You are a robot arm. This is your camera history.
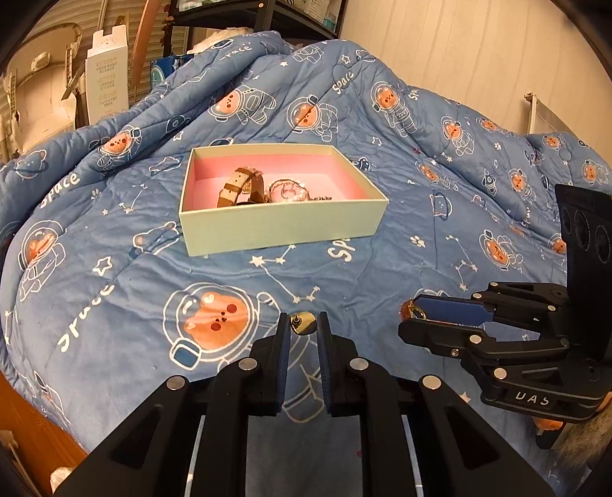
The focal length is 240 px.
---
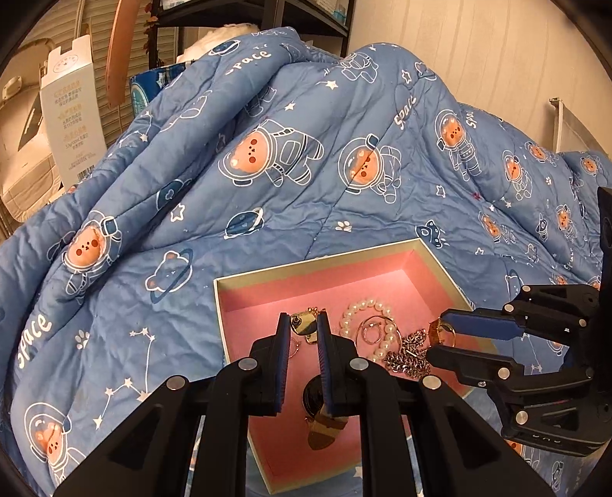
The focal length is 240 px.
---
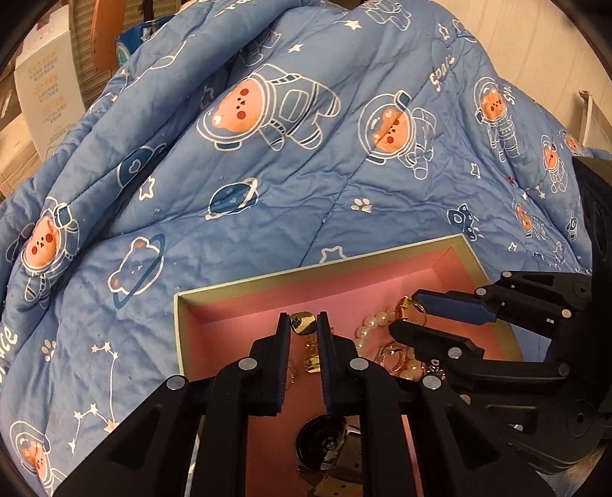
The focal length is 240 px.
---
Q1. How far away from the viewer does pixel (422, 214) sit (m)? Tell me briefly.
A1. Pixel (422, 214) has a depth from the camera of 0.230 m.

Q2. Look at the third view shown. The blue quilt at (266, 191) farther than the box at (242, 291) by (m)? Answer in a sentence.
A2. The extra depth of the blue quilt at (266, 191) over the box at (242, 291) is 0.090 m.

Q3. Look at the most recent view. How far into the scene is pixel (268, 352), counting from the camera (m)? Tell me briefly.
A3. In camera coordinates, pixel (268, 352) has a depth of 0.087 m.

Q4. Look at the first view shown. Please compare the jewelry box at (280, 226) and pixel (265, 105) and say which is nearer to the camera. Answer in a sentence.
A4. Between the jewelry box at (280, 226) and pixel (265, 105), the one more in the foreground is the jewelry box at (280, 226).

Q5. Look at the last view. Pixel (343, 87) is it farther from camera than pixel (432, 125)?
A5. no

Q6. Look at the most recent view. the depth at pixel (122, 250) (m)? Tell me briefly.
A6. Pixel (122, 250) is at a depth of 0.156 m.

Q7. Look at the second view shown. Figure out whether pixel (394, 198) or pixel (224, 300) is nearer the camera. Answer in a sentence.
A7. Looking at pixel (224, 300) and pixel (394, 198), what sits nearer the lens is pixel (224, 300).

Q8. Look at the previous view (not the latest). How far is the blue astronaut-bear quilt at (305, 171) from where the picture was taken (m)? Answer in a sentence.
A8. The z-distance from the camera to the blue astronaut-bear quilt at (305, 171) is 0.265 m.

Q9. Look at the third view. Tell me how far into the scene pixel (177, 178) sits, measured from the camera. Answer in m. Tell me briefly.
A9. The z-distance from the camera to pixel (177, 178) is 0.167 m.

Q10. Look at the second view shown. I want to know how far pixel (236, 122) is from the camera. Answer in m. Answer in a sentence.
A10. Relative to the camera, pixel (236, 122) sits at a depth of 0.283 m.

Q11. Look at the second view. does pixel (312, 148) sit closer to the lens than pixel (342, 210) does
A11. yes

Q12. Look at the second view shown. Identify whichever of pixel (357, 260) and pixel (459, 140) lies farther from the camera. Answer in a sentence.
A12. Comparing pixel (459, 140) and pixel (357, 260), the more distant object is pixel (459, 140).

